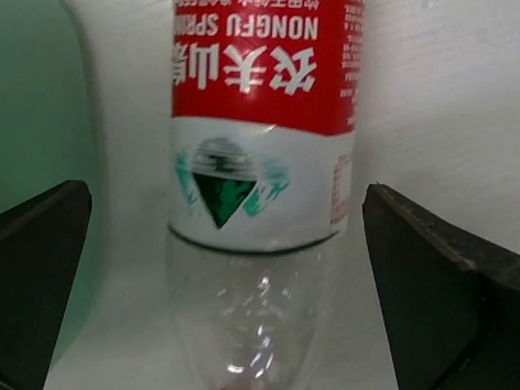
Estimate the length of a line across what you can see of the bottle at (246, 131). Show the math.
Physical size ≈ 5.3 cm
Edge pixels: (172, 130), (352, 134)
Size in the image = √((352 − 172)² + (134 − 130)²) = 180 px
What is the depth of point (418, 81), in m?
0.186
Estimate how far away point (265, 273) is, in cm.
15.6
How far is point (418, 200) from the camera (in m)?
0.194
